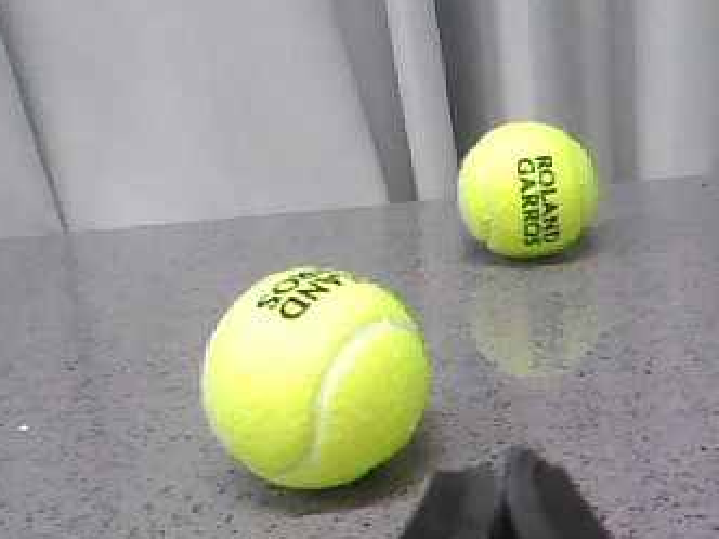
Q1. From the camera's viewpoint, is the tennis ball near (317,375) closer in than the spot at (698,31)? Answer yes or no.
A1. Yes.

